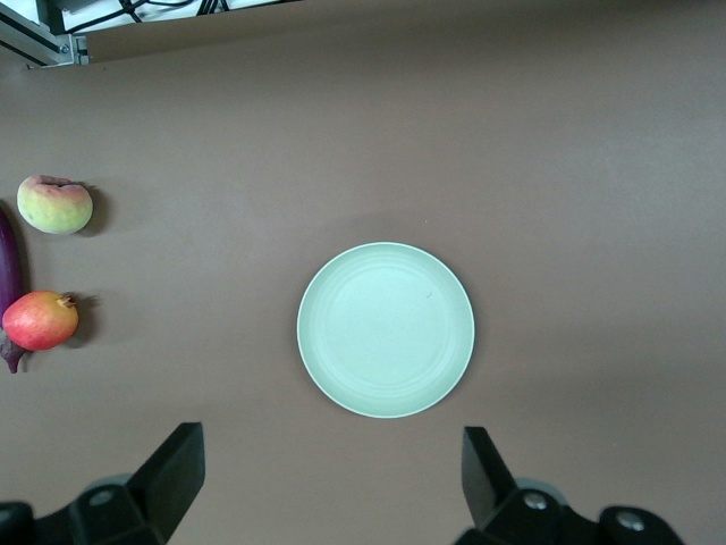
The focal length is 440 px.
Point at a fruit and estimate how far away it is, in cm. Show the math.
Pixel: (57, 204)
Edge pixels: (50, 233), (58, 178)
Span in the image = sqrt((58 - 50)^2 + (233 - 178)^2) = 56 px
Actual span: about 7.3 cm
Depth = focal length * actual span / span in the image = 440 * 7.3 / 56 = 57.4 cm
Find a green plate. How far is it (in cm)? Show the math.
Pixel: (387, 317)
Edge pixels: (323, 267), (447, 392)
Span in the image = sqrt((447 - 323)^2 + (392 - 267)^2) = 176 px
Actual span: about 22.5 cm
Depth = focal length * actual span / span in the image = 440 * 22.5 / 176 = 56.2 cm
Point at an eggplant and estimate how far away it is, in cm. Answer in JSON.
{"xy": [11, 273], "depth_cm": 59.9}
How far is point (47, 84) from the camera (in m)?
0.61
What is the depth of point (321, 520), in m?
0.60
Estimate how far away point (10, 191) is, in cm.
62.0
